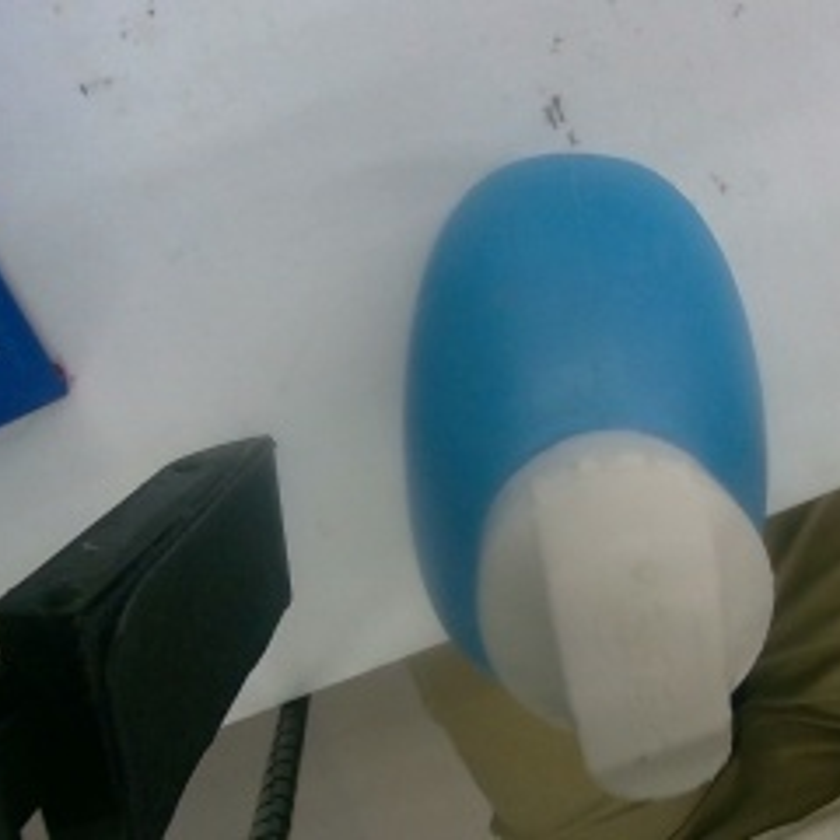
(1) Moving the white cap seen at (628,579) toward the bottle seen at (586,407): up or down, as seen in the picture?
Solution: up
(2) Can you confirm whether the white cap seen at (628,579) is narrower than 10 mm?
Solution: no
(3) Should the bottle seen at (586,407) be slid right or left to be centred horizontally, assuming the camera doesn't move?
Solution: left
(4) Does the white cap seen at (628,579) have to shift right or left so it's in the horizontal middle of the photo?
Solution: left
